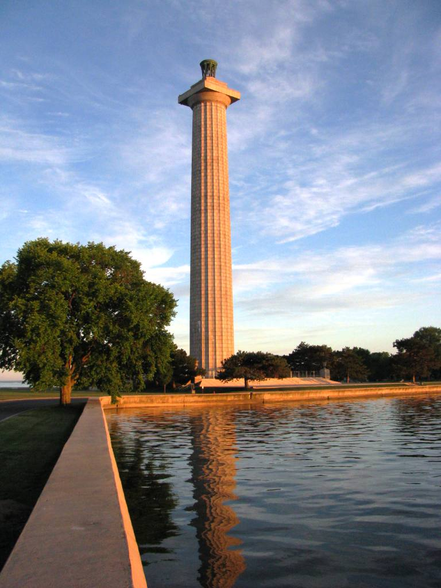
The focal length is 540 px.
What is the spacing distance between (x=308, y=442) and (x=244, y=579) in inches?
574

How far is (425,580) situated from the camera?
702 cm

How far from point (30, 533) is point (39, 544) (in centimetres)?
52

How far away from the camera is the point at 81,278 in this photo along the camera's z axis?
3553 centimetres

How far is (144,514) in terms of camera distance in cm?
1032

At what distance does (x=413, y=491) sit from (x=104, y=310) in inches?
1110

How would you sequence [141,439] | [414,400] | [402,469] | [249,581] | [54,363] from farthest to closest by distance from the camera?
[414,400] → [54,363] → [141,439] → [402,469] → [249,581]

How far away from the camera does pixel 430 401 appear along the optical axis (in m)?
51.9

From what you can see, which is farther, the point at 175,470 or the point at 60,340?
the point at 60,340

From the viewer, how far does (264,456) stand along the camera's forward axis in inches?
688

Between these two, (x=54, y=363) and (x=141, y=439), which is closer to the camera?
(x=141, y=439)

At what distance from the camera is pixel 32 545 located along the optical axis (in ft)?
18.5

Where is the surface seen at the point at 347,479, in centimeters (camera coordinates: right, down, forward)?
(320, 466, 1352)

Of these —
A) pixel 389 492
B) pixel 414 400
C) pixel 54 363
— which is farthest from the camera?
pixel 414 400

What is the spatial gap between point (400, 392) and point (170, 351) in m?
40.2

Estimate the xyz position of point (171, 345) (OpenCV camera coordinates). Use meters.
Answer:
(-3.74, 3.92, 40.94)

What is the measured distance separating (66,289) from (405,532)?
29237mm

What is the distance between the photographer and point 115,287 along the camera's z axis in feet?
121

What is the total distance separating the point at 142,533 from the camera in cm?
916

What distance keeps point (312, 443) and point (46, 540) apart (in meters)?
16.4

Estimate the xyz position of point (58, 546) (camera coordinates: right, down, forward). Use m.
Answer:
(-1.69, 2.64, 5.60)

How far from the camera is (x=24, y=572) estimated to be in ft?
16.0

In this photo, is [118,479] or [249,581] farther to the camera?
[118,479]
